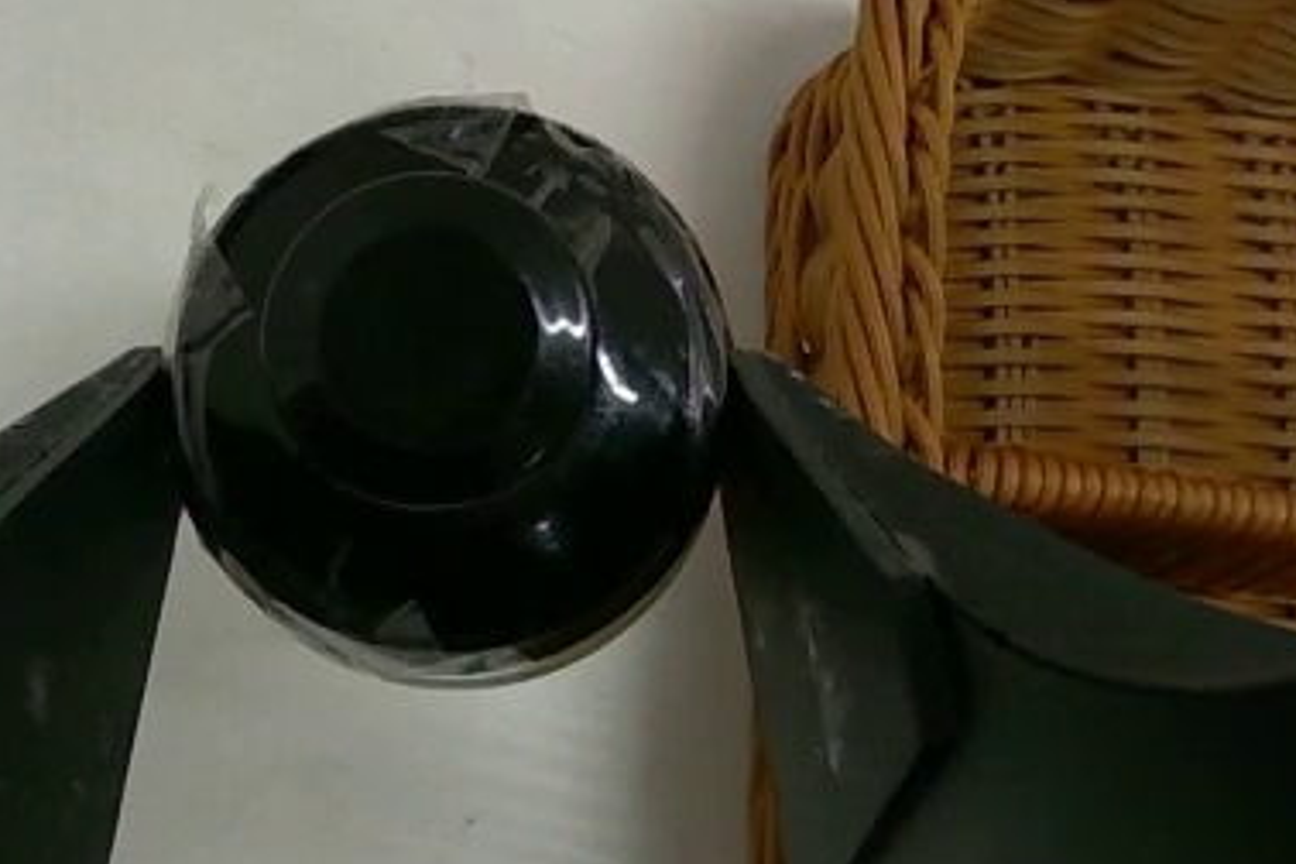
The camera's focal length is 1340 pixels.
<question>Which of these two is further from the camera: the small dark black-capped bottle at pixel (x=454, y=351), the wicker tray at pixel (x=1191, y=197)?</question>
<answer>The wicker tray.</answer>
<question>Is the small dark black-capped bottle at pixel (x=454, y=351)'s width under 0.092 m? Return a boolean.</question>
<answer>True</answer>
